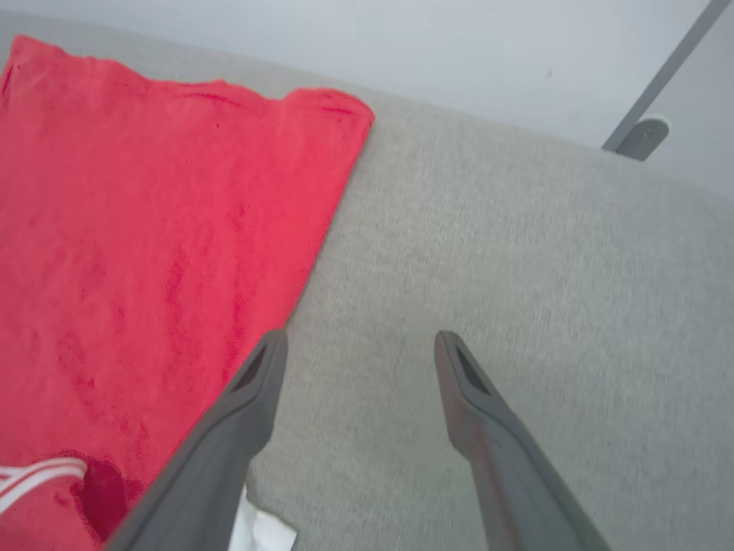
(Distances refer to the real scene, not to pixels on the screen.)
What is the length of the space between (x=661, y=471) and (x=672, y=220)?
0.189 metres

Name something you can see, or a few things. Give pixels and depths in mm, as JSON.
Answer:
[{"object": "garment", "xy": [97, 230], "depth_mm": 268}, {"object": "grey fabric-covered table", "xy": [554, 268], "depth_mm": 274}]

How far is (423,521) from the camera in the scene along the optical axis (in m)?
0.209

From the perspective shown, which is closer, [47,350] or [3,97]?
[47,350]

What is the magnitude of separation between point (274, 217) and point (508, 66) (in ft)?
1.105

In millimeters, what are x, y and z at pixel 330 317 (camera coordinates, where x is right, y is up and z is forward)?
(-24, -28, 248)

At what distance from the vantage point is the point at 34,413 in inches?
8.77

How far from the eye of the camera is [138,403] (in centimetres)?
22.6

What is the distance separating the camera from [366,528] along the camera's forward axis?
20.8cm

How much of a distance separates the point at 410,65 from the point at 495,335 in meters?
0.362

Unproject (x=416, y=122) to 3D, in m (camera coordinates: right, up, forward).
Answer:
(0.042, 0.133, 0.328)

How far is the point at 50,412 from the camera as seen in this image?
0.223 metres

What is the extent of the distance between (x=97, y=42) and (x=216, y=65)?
13.7cm

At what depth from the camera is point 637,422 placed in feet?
0.775

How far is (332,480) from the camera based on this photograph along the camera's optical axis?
216 mm

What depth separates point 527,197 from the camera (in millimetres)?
299
